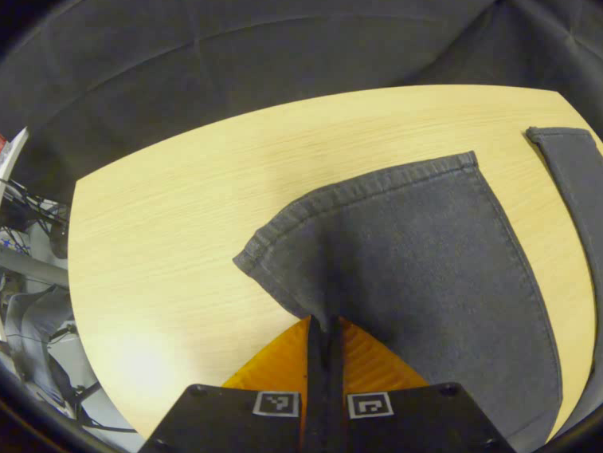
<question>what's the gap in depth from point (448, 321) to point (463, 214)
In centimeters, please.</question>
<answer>2.5cm</answer>
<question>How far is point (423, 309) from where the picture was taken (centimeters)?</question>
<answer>13.2cm</answer>
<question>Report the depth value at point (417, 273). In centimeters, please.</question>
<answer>14.0cm</answer>
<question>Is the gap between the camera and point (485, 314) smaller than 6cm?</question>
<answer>no</answer>
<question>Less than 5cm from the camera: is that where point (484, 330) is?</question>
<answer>no</answer>
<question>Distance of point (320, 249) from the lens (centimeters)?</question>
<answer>15.4cm</answer>
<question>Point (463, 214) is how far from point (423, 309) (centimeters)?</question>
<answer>8.0cm</answer>
